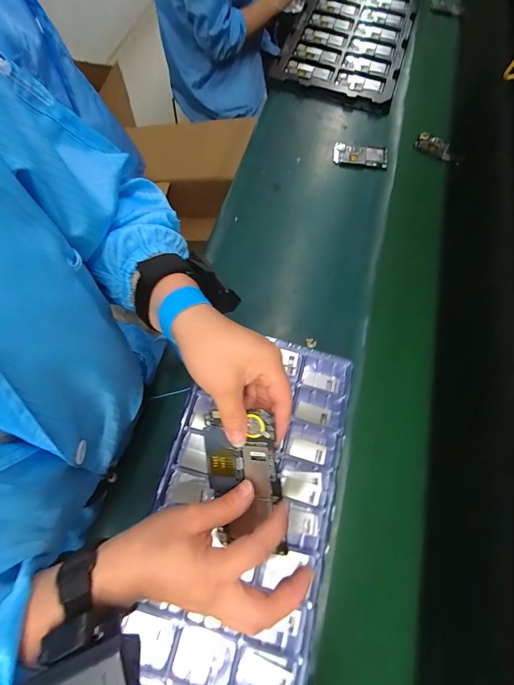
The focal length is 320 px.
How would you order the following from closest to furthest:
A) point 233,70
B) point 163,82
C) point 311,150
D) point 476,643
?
point 476,643
point 311,150
point 233,70
point 163,82

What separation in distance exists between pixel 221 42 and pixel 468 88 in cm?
82.9

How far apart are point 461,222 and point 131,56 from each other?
1640 millimetres

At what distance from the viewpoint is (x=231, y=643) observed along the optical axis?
1.120ft

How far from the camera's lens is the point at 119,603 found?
9.04 inches

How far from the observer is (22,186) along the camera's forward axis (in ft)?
0.610

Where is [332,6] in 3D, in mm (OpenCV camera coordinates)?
(222, -983, 944)

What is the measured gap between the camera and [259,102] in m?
1.063

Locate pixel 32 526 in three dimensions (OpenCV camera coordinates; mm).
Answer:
(-155, 128, 223)

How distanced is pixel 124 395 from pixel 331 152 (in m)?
0.759

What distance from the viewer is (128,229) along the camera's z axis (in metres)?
0.268

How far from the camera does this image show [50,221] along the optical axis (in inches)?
8.20

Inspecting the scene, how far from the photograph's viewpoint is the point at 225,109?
1.042 metres

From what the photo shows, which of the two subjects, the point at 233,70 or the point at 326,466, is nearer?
the point at 326,466

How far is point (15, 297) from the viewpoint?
0.187m

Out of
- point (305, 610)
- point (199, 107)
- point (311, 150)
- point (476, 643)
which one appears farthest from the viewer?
point (199, 107)

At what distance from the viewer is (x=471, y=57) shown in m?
1.035

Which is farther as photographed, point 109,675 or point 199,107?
point 199,107

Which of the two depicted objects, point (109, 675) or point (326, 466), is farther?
point (326, 466)

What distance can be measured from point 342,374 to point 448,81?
130.7 cm

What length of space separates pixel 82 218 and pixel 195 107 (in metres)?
1.131

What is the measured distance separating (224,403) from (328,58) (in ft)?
3.428

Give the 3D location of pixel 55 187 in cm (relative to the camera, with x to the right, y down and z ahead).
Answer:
(-13.0, -10.0, 20.8)
